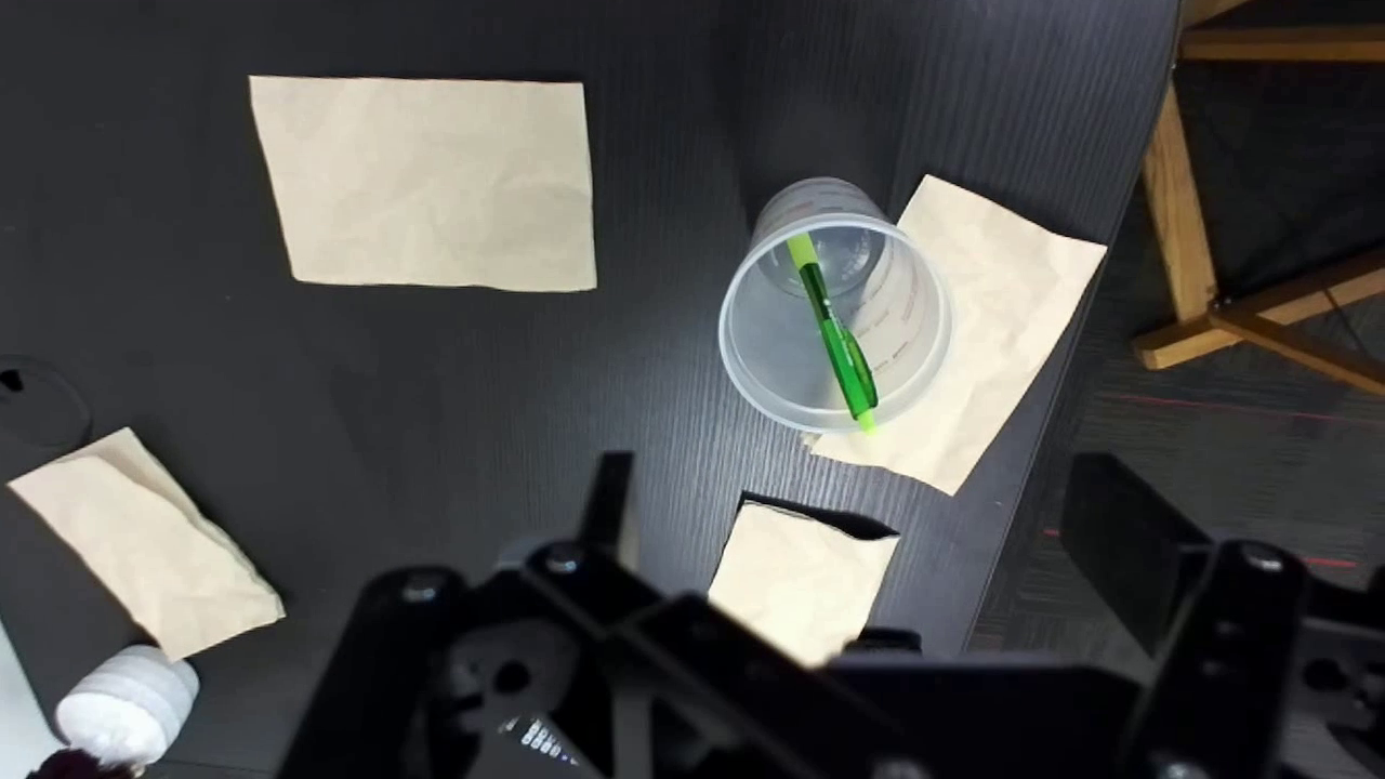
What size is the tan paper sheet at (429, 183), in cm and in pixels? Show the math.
True size ~ 16.7 cm
Edge pixels: (271, 179), (591, 188)
Apparent size = sqrt((591 - 271)**2 + (188 - 179)**2) = 320 px
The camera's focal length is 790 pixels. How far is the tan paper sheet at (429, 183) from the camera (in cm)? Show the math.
Distance from the camera = focal length * true size / apparent size = 790 * 16.7 / 320 = 41.2 cm
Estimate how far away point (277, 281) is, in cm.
43.8
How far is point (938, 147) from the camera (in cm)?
38.2
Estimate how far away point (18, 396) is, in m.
0.49
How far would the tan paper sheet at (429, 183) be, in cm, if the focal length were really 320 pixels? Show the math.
Distance from the camera = focal length * true size / apparent size = 320 * 16.7 / 320 = 16.7 cm
